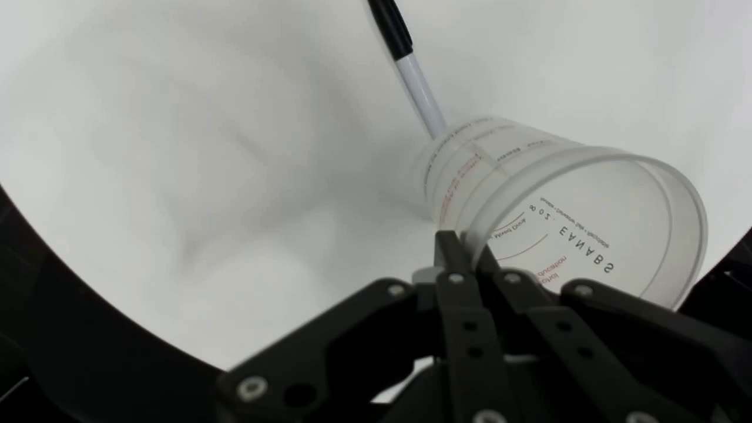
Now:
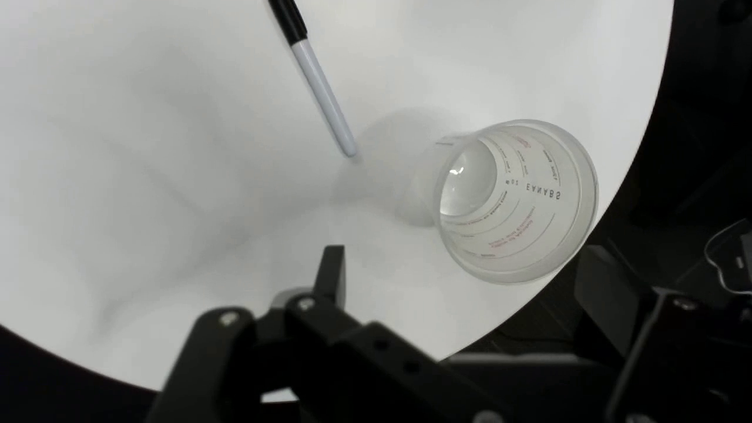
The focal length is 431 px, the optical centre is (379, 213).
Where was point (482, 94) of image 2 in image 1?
[608, 103]
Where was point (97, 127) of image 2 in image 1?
[212, 152]
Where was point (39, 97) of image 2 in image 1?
[162, 126]
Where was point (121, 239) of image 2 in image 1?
[236, 255]
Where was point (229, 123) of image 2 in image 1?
[333, 144]
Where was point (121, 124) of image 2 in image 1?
[233, 148]
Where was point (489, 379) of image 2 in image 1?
on the gripper
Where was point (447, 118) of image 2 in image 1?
[565, 131]
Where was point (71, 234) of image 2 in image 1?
[193, 249]
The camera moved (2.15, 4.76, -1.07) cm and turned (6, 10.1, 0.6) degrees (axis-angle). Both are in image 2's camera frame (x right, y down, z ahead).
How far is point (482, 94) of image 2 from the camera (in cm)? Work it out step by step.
Same point in image 1: (608, 103)
Lens distortion: small
Corrected for the turn = (608, 103) rotated by (-6, -10.1, -0.6) degrees = (514, 154)
Shift in y = 154 − 94 = 60 px
Pixels from centre = 154 − 213 = -59 px
Depth = (focal length × move down − pixels from centre × move ahead) / shift = (431 × 4.76 − (-59) × (-1.07)) / 60 = (2051.56 − 63.13) / 60 = 1988.43 / 60 = 33.1 cm
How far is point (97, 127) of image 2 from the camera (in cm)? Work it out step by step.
Same point in image 1: (212, 152)
Lens distortion: small
Corrected for the turn = (212, 152) rotated by (-6, -10.1, -0.6) degrees = (119, 197)
Shift in y = 197 − 127 = 70 px
Pixels from centre = 197 − 213 = -16 px
Depth = (focal length × move down − pixels from centre × move ahead) / shift = (431 × 4.76 − (-16) × (-1.07)) / 70 = (2051.56 − 17.12) / 70 = 2034.44 / 70 = 29.1 cm
